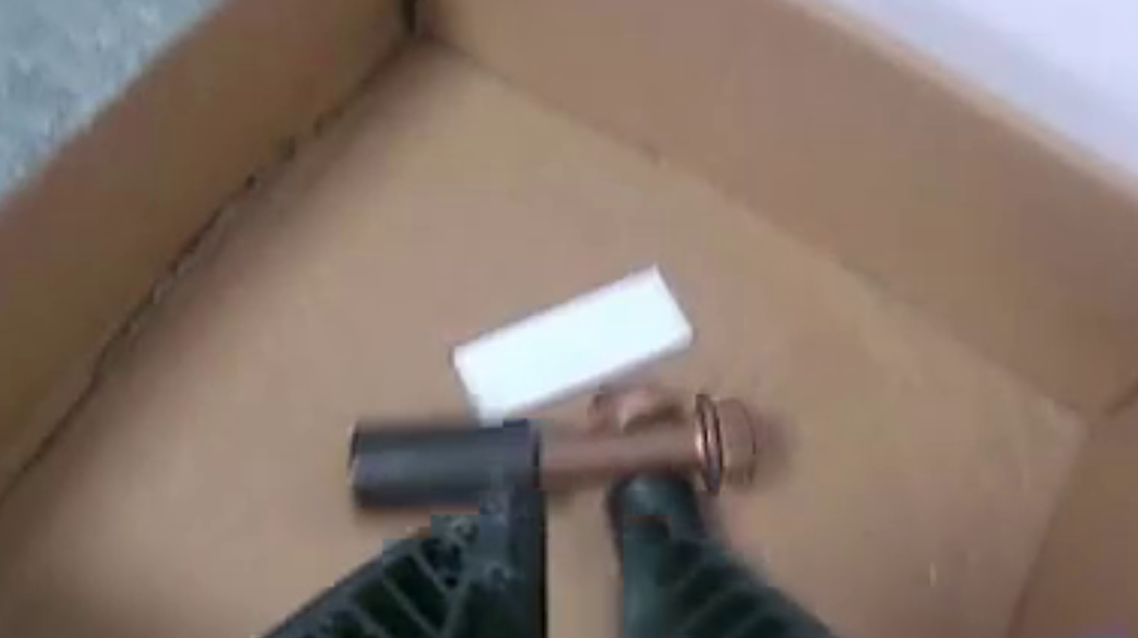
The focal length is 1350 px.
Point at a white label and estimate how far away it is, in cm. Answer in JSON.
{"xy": [570, 344], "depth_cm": 28.5}
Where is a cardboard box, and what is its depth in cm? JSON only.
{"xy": [85, 332], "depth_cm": 25.1}
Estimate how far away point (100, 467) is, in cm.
25.4
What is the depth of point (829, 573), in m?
0.278
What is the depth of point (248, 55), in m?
0.251
